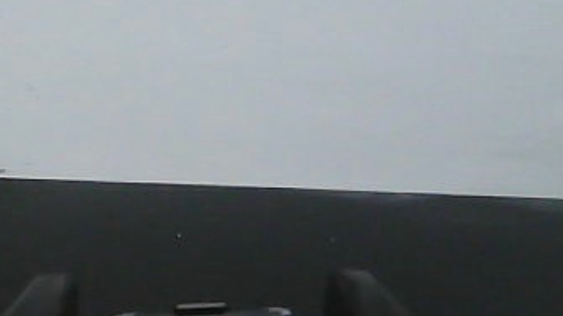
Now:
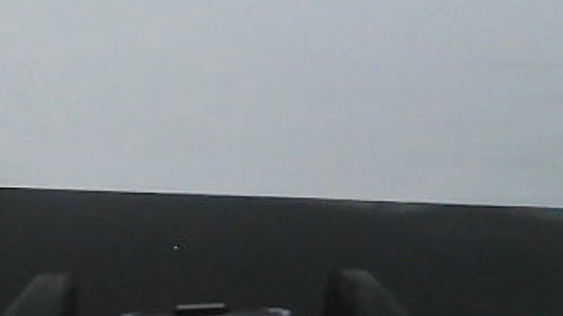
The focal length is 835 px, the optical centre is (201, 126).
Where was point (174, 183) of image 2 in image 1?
[177, 174]
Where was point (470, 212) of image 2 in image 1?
[464, 202]
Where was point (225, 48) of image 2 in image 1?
[227, 42]
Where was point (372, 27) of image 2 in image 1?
[369, 22]
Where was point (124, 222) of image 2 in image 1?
[128, 211]
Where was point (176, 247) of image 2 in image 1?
[179, 235]
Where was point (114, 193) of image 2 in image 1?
[118, 183]
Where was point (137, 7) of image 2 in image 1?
[141, 3]
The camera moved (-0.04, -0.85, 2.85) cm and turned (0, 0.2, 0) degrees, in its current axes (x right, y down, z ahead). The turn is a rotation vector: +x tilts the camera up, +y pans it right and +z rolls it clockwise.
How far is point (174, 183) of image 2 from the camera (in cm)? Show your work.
In image 1: (177, 174)
Lens distortion: small
With the camera's turn undone = (177, 174) rotated by (0, -0.2, 0) degrees = (174, 174)
Shift in y = 174 - 183 = -9 px, too small to triangulate
Depth by eye ≈ 95.6 cm
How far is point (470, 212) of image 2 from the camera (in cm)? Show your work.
In image 1: (464, 202)
Lens distortion: small
With the camera's turn undone = (464, 202) rotated by (0, -0.2, 0) degrees = (461, 202)
Shift in y = 202 - 212 = -10 px
Pixels from centre = 202 - 126 = 76 px
Depth = (focal length × move down - pixels from centre × move ahead) / shift = (835 × (-0.85) - 76 × 2.85) / (-10) = (-709.75 - 216.6) / (-10) = -926.35 / (-10) = 92.6 cm
